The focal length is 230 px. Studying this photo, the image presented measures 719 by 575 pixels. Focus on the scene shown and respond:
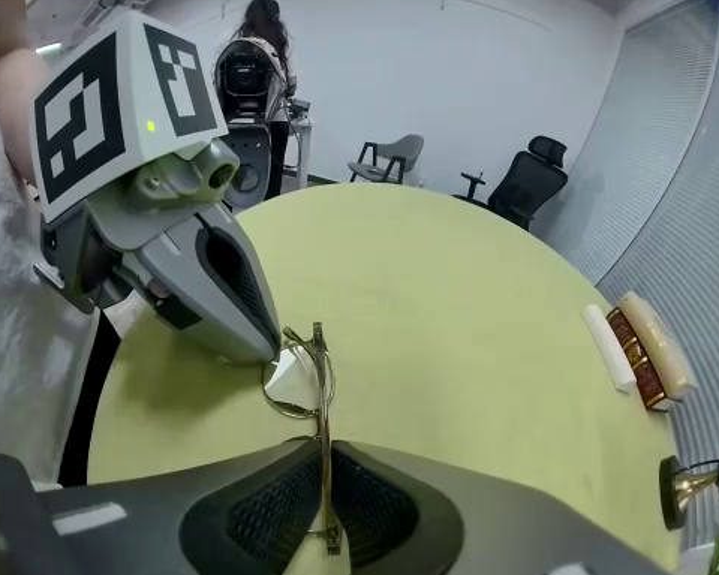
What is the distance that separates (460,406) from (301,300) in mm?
168

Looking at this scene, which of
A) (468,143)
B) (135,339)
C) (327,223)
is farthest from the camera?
(468,143)

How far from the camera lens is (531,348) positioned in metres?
0.238

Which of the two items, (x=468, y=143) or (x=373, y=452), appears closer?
(x=373, y=452)

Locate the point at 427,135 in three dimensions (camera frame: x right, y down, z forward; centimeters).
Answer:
(67.2, -145.8, 200.8)

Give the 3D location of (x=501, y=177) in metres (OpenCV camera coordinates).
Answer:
(1.314, -1.040, 1.912)

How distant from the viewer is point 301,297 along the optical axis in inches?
8.37

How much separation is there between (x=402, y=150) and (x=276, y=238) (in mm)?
1992

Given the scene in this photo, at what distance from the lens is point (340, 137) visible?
231.5 centimetres

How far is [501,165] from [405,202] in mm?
2053

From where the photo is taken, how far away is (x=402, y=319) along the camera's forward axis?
0.718 ft

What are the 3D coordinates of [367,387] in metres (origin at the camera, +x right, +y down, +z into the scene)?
(0.007, 0.073, 0.157)

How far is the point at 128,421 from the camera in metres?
0.089

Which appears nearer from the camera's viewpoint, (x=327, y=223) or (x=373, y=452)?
(x=373, y=452)

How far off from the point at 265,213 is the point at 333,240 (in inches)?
4.95

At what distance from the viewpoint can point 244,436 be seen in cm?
11.1

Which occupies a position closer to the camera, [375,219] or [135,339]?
[135,339]

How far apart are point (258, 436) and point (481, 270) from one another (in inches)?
14.34

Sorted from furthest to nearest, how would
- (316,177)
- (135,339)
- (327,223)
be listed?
(316,177), (327,223), (135,339)

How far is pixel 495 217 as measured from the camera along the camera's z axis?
2.024ft

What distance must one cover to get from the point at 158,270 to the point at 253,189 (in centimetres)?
128.6

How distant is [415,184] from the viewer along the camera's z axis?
91.71 inches

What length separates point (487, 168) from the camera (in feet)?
6.339
